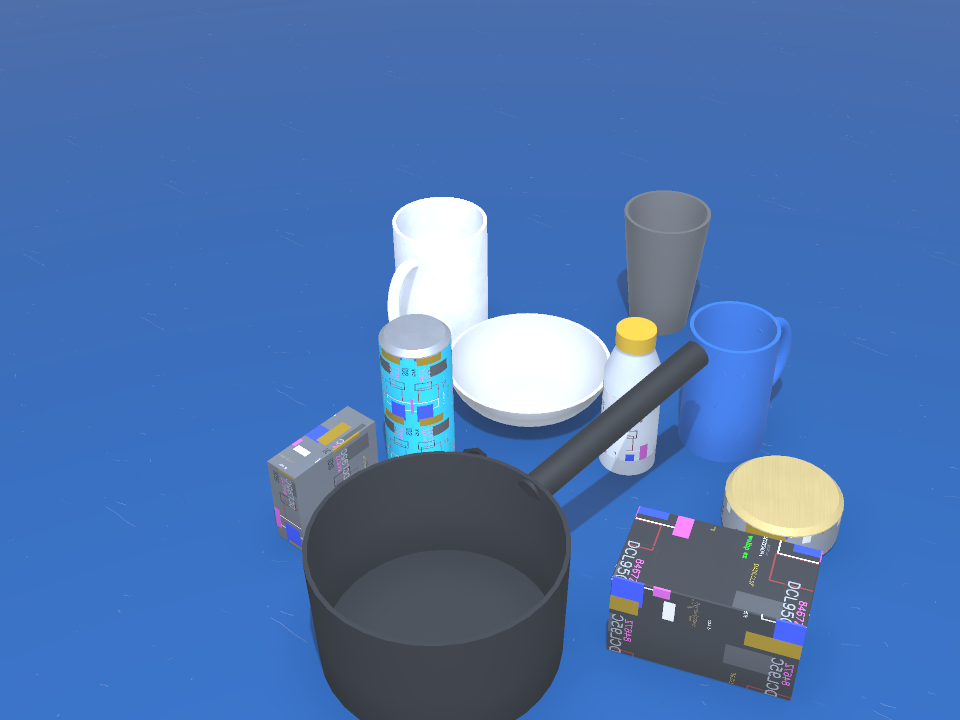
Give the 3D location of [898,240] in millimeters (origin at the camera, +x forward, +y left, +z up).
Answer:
(1230, -421, 120)

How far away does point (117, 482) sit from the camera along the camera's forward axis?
96.1 cm

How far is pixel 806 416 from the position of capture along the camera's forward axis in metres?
1.01

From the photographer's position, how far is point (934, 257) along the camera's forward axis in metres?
1.20

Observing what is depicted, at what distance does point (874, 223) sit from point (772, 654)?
0.63 metres

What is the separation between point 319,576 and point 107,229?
603 millimetres

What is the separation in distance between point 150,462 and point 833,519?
20.76 inches

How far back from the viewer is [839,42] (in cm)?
162.7

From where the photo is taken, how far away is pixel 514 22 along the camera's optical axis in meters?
1.70

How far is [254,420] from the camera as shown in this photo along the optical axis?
101.9cm

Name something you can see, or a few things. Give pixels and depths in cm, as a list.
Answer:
- cup [664,255]: 104.6 cm
- mug [732,380]: 92.1 cm

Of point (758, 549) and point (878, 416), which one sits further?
point (878, 416)

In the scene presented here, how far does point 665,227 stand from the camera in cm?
110.4

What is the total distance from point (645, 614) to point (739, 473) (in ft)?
0.55

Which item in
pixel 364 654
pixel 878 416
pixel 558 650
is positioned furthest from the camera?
pixel 878 416

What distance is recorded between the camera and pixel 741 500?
34.86 inches

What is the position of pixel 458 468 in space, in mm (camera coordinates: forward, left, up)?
(846, 15, -75)

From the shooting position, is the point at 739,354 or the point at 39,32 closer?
the point at 739,354
